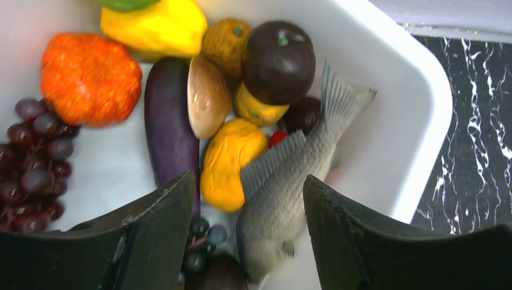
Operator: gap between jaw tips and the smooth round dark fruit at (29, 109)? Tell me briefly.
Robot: approx 0.198 metres
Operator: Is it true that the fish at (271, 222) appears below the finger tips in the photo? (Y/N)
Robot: Y.
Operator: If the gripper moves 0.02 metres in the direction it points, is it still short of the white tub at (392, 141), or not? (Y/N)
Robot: Y
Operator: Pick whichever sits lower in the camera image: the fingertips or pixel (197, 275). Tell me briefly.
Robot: In the camera image, pixel (197, 275) appears lower than the fingertips.
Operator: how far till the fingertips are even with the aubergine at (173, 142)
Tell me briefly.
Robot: Around 0.071 metres forward.
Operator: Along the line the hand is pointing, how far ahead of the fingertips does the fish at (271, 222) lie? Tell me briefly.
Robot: Estimated 0.015 metres.
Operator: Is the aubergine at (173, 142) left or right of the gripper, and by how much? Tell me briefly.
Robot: Best guess: 0.068 metres left.
